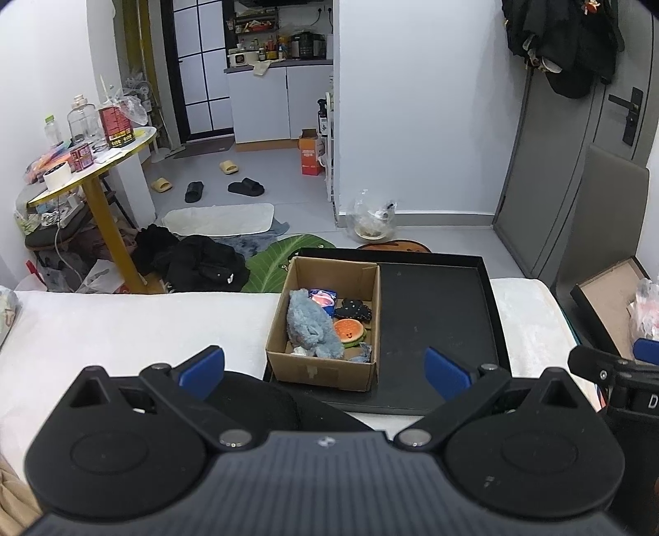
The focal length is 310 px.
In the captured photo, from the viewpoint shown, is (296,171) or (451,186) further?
(296,171)

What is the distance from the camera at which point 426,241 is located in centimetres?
143.5

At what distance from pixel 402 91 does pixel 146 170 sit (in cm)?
217.3

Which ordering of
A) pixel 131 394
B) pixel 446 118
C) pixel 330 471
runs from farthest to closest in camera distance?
pixel 446 118
pixel 131 394
pixel 330 471

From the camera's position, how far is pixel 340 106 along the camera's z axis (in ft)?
3.670

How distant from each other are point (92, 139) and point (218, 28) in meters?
2.086

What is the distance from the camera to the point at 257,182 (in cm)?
177.9

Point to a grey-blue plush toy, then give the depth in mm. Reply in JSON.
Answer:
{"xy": [309, 325], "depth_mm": 428}

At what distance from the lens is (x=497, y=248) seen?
4.605ft

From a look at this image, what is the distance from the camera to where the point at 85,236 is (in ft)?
3.576

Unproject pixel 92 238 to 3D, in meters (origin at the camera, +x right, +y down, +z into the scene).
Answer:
(-1.079, -0.175, 1.116)

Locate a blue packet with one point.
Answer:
[323, 297]

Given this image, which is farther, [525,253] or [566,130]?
[525,253]

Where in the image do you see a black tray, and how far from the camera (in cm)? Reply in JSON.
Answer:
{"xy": [436, 322], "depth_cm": 53.0}

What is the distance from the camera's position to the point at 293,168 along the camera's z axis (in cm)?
202.1

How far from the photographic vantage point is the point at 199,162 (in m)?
2.225

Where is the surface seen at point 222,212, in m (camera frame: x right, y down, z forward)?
(-0.574, -0.355, 1.624)

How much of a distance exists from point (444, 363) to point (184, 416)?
95 millimetres

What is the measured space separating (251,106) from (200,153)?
65.0cm

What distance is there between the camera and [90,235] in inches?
43.75

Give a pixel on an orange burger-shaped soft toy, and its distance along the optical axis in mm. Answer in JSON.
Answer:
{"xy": [349, 330], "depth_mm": 488}
